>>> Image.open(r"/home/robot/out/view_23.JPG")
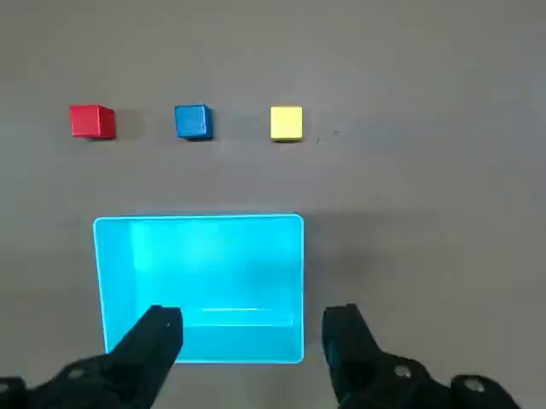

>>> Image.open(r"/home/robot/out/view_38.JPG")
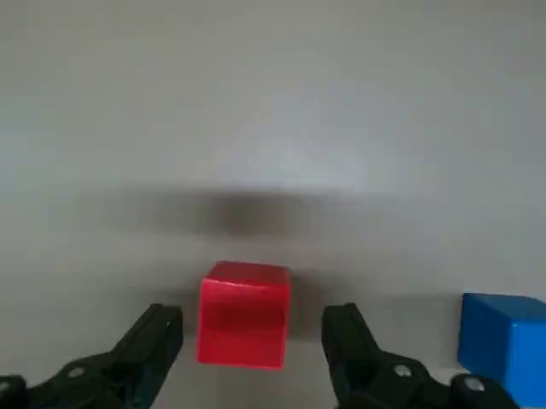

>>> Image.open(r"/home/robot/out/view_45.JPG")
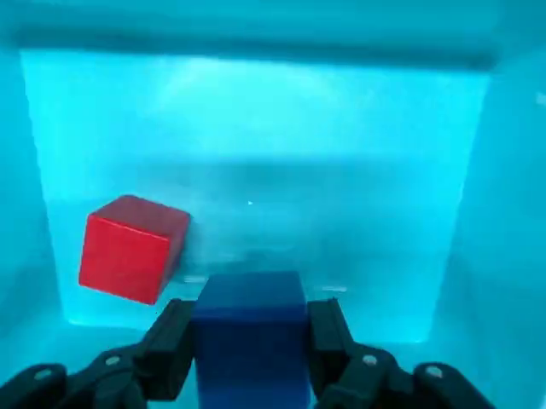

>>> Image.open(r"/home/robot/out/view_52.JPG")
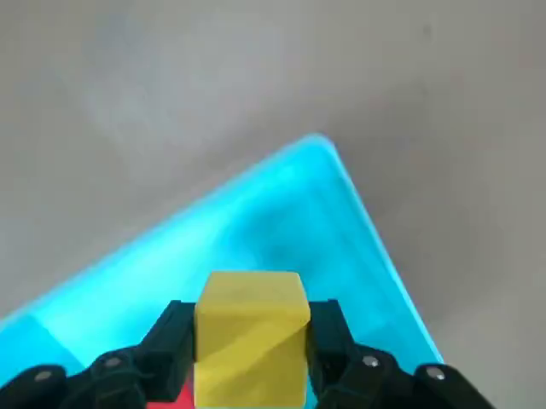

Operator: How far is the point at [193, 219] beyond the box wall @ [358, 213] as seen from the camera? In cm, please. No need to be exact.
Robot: approximately 8 centimeters
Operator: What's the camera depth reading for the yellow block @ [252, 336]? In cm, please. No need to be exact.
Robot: approximately 12 centimeters
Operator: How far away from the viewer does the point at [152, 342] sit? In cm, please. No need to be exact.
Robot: approximately 11 centimeters
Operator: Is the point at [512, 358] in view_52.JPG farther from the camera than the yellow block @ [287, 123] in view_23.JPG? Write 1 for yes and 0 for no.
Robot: 0
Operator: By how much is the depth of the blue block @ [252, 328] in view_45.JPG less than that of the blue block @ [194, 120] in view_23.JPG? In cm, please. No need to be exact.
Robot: 40 centimeters
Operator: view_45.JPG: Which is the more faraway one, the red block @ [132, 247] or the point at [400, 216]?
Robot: the point at [400, 216]
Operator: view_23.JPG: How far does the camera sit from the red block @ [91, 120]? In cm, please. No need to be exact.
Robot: approximately 53 centimeters
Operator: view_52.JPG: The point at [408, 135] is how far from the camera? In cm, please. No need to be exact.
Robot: approximately 31 centimeters
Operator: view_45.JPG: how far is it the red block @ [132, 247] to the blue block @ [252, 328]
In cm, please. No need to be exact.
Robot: approximately 11 centimeters
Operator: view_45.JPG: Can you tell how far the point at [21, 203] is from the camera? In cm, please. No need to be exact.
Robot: approximately 22 centimeters
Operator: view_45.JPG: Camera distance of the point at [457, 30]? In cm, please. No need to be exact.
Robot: approximately 18 centimeters
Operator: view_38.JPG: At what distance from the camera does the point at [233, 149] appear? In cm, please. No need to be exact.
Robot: approximately 22 centimeters
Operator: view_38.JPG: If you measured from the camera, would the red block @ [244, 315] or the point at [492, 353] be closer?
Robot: the red block @ [244, 315]
